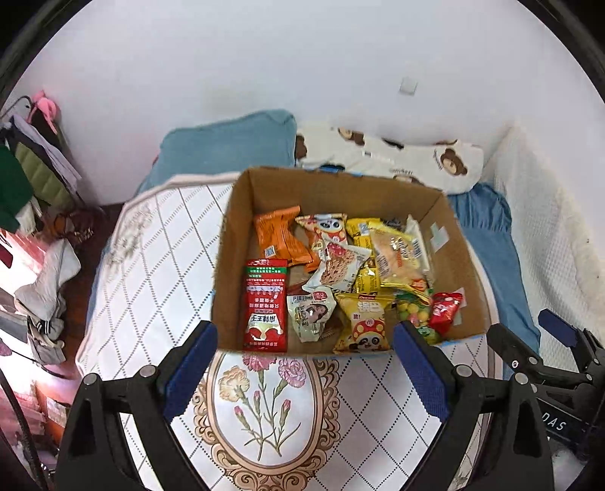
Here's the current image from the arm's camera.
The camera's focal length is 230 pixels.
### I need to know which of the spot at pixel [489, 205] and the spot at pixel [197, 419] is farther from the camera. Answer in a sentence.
That's the spot at pixel [489, 205].

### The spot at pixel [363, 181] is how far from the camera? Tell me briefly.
Looks like 33.2 cm.

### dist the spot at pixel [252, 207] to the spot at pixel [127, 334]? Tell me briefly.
Close to 30.2 cm.

